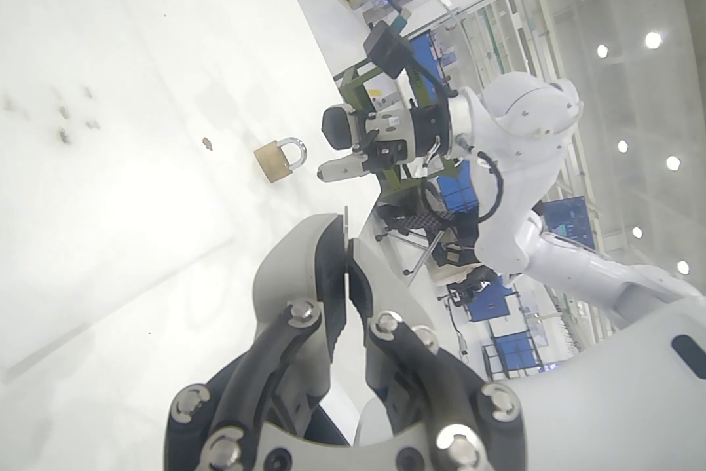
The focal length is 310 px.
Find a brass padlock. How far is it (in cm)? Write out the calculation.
Pixel: (271, 159)
Opposite edges: (275, 141), (291, 173)
Size in pixels = √((291 − 275)² + (173 − 141)²) = 36 px
True size ≈ 4.2 cm
Depth = focal length × true size / size in pixels = 310 × 4.2 / 36 = 36.2 cm
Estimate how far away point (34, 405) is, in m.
0.145
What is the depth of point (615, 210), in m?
4.767
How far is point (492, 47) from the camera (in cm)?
457.3
